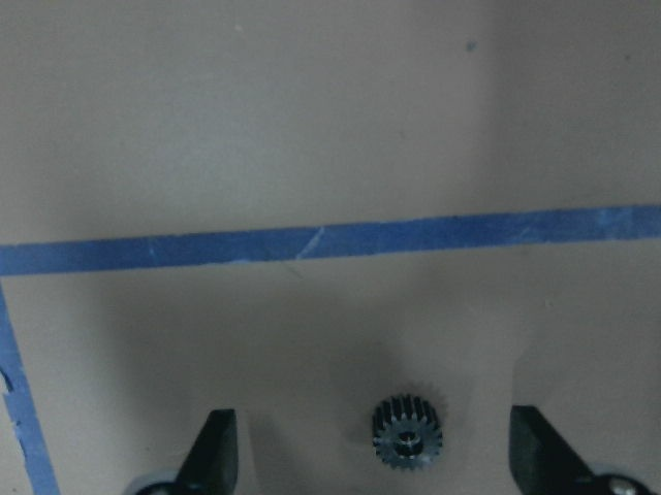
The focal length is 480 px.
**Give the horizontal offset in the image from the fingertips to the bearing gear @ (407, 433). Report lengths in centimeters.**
1 cm to the right

